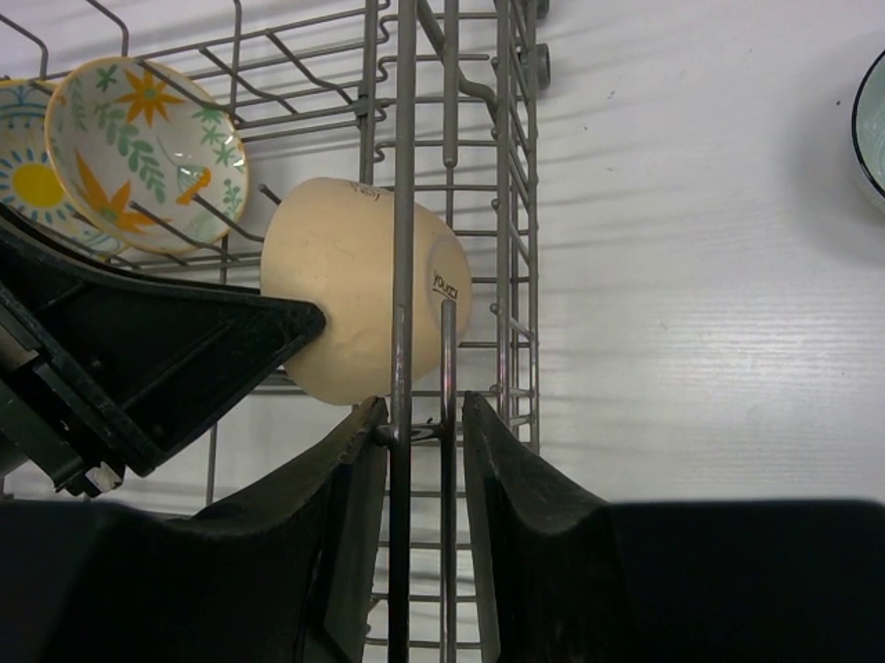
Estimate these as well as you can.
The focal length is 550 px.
right of the claw: the dish rack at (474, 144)? (Y/N)
=> Y
What distance lies between the floral bowl at (130, 138) and the tips of the gripper (centimetres)?
=> 33.6 centimetres
Depth to the dish rack, please. In centimetres, please.
=> 36.1 centimetres
